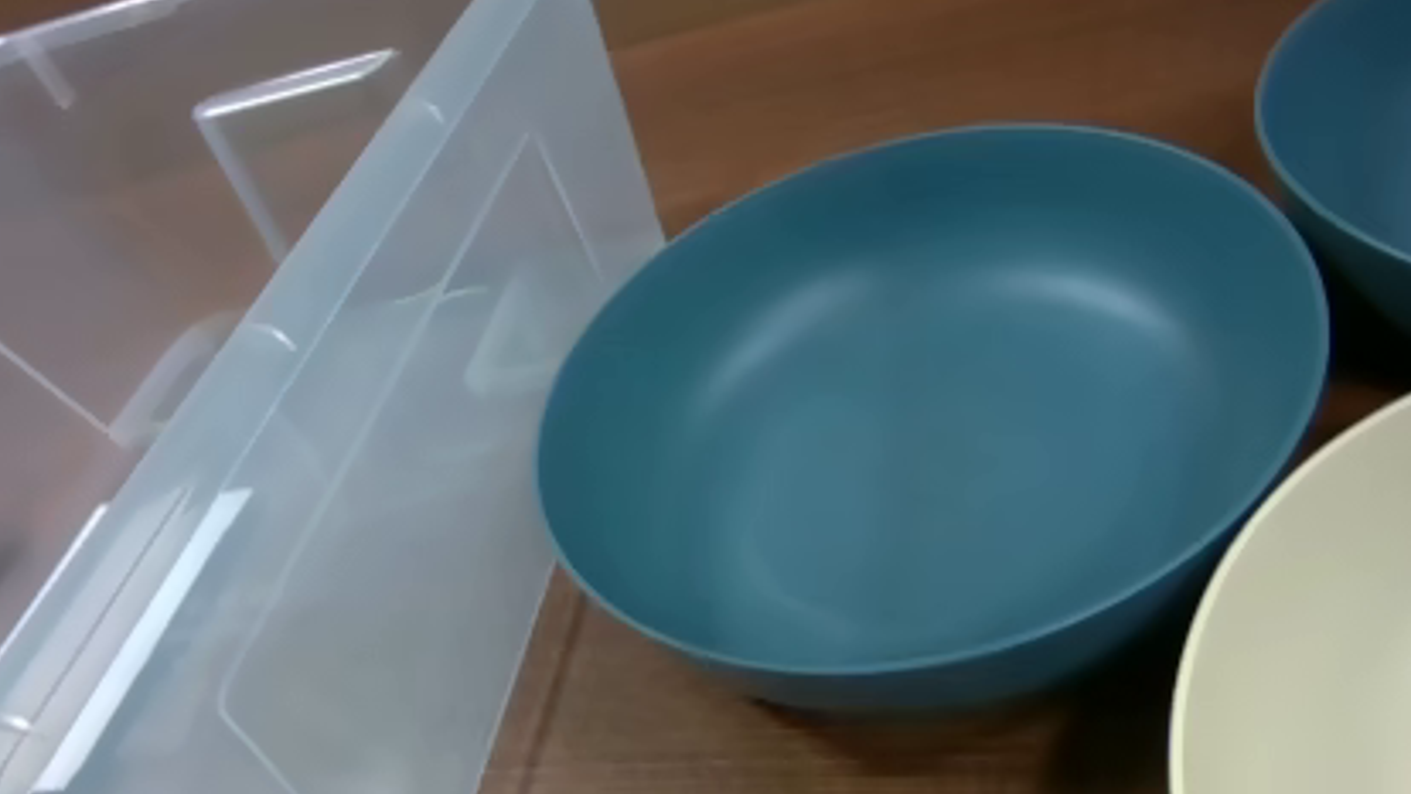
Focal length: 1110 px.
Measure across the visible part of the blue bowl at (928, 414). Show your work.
Actual size: about 19.1 cm
Edge pixels: (547, 520), (1324, 326)
Apparent size = sqrt((1324 - 547)^2 + (520 - 326)^2) = 801 px
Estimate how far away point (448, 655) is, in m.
0.27
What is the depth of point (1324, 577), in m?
0.22
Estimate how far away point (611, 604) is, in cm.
25.2
